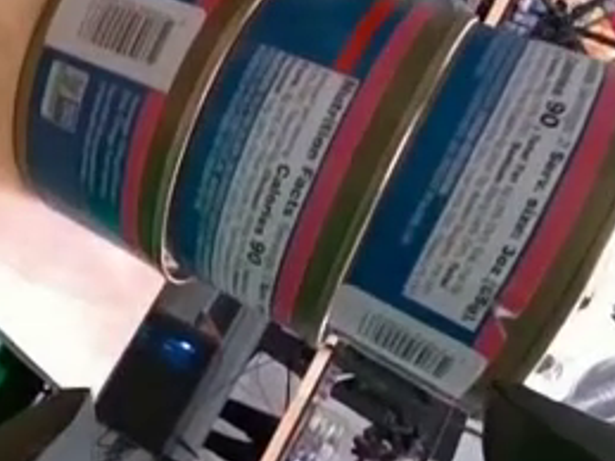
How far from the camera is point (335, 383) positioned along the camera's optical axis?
10.075 ft

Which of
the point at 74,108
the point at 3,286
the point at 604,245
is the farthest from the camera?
the point at 3,286

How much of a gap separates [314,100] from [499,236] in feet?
0.151

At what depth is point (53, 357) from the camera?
0.854ft

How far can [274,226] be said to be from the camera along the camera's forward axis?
0.549 feet

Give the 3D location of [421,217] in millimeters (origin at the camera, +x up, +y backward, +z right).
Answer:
(2, -158, 22)

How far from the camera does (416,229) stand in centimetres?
15.8

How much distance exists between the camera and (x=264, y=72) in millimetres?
166

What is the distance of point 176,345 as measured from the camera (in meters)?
2.761

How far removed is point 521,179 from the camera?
0.513 feet

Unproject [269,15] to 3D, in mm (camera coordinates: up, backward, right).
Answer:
(46, -172, -9)

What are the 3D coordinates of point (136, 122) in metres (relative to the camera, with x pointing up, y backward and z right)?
(0.024, -0.170, -0.038)

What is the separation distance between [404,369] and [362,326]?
15 millimetres

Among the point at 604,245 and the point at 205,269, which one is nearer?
the point at 604,245

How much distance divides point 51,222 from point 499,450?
0.161 meters

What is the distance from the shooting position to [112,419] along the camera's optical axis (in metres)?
2.655

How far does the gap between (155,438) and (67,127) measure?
8.505 feet

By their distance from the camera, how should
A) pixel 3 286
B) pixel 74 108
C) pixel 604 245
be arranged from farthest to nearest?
pixel 3 286, pixel 74 108, pixel 604 245

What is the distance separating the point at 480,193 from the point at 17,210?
120 mm

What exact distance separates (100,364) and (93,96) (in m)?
0.163

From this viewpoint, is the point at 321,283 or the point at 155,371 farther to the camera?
the point at 155,371

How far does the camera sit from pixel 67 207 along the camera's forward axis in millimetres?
197

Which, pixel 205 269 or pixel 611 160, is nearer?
pixel 611 160
